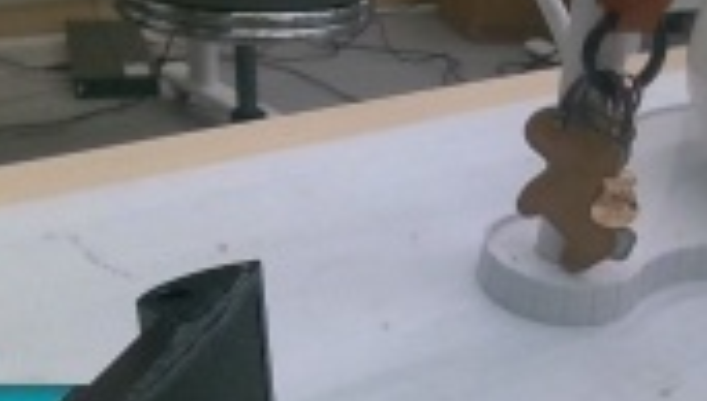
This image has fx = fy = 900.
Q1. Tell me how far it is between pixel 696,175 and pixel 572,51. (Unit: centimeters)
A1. 13.1 centimeters

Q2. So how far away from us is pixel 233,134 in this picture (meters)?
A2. 0.432 meters

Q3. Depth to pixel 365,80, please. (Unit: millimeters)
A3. 2412 millimeters

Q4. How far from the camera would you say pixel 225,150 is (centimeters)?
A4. 41.3 centimeters

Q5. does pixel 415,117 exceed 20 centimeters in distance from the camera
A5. Yes

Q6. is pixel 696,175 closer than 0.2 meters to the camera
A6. No

